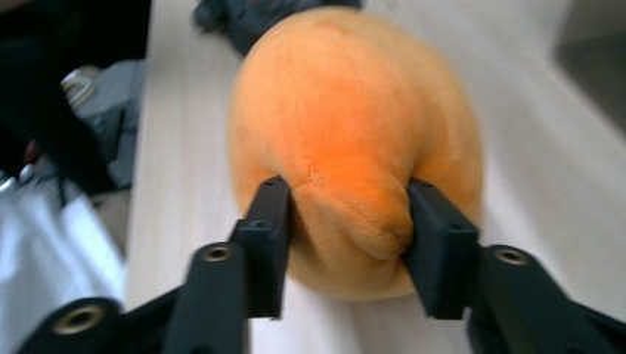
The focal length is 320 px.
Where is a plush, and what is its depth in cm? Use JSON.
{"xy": [350, 120], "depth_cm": 9.2}
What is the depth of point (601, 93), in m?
0.214
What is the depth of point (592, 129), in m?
0.212
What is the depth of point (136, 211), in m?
0.227
